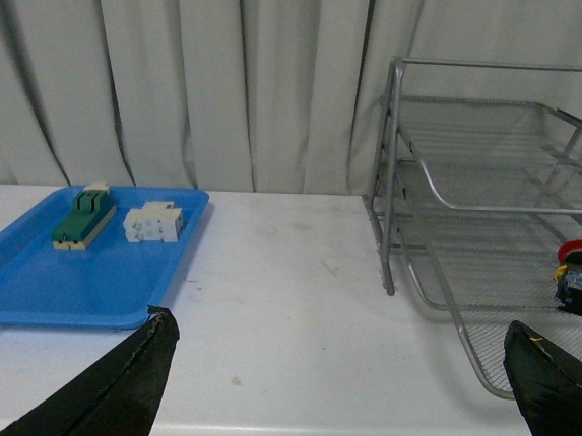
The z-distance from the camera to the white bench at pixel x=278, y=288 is 51.8 cm.
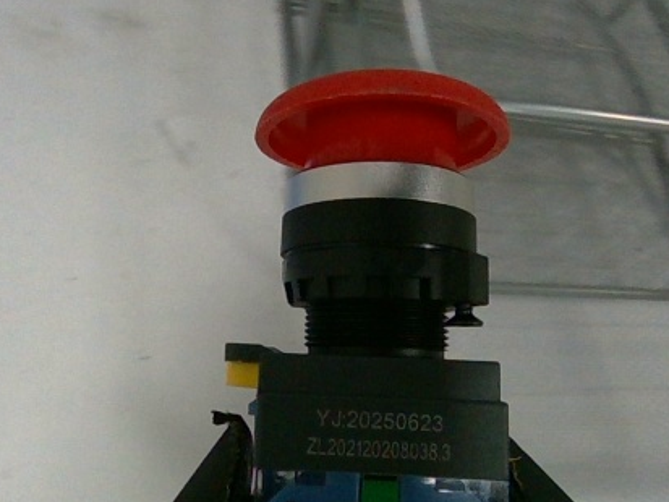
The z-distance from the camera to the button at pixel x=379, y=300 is 7.9 cm.
